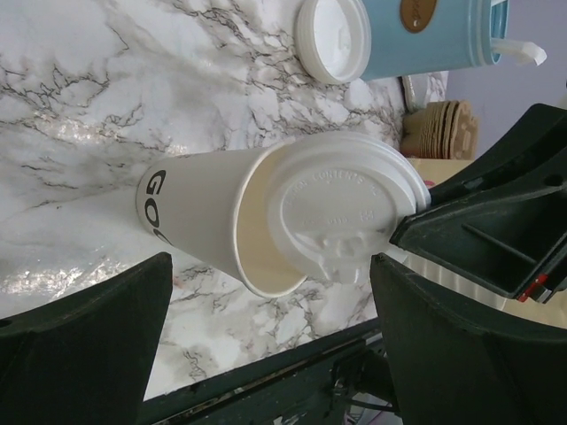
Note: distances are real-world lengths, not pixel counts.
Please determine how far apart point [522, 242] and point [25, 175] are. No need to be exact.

27 centimetres

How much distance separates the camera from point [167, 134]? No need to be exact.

25 centimetres

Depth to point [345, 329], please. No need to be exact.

53 centimetres

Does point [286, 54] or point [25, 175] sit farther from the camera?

Point [286, 54]

